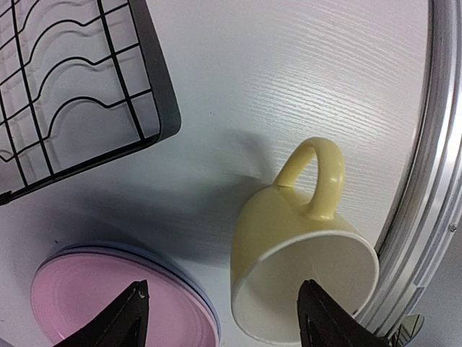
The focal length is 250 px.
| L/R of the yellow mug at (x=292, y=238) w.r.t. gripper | right |
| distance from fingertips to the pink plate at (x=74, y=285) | 19.3 cm |
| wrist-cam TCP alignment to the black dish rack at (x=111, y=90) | left 9.1 cm, up 7.0 cm |
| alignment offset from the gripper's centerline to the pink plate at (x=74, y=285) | left 15.0 cm, down 10.2 cm |
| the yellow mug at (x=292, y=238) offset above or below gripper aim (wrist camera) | up 1.9 cm |
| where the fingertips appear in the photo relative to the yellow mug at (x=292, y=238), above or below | below |
